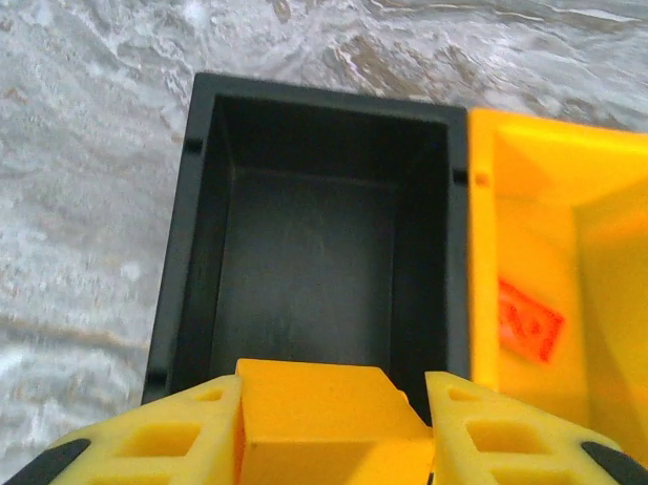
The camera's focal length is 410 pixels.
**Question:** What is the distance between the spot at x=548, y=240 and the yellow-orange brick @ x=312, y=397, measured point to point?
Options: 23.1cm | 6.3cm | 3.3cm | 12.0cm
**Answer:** 23.1cm

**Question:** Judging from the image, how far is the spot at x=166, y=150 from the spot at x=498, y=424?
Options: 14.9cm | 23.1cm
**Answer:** 23.1cm

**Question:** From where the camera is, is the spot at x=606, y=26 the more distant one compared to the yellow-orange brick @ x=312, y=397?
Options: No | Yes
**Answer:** Yes

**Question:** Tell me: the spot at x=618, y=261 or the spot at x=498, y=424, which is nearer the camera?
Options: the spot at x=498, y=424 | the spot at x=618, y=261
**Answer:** the spot at x=498, y=424

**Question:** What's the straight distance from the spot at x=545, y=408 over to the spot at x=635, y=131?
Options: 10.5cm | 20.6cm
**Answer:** 20.6cm

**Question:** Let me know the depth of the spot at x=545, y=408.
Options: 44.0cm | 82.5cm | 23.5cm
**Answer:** 23.5cm

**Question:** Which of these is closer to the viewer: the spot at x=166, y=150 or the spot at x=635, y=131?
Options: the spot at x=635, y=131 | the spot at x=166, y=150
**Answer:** the spot at x=166, y=150

